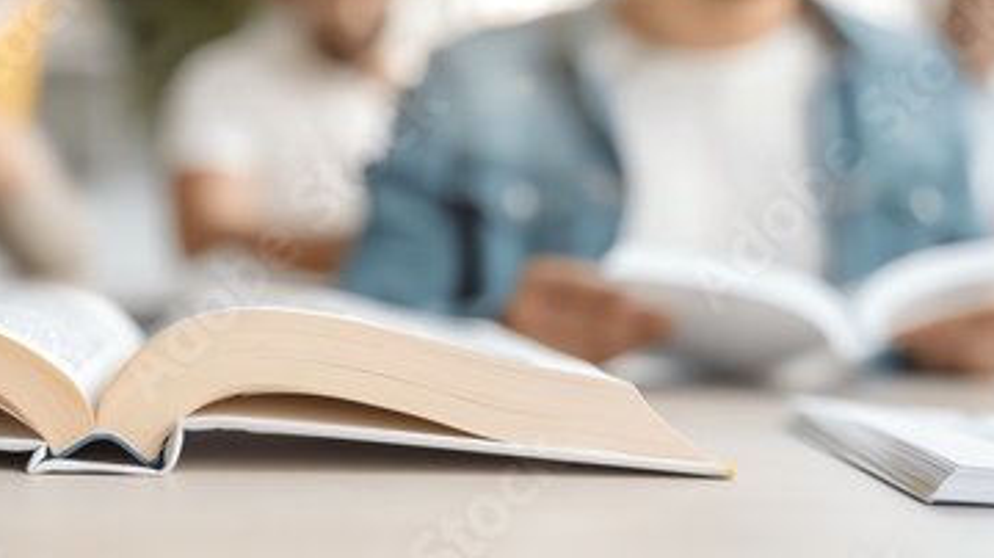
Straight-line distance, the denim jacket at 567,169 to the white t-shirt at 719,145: 0.12 metres.
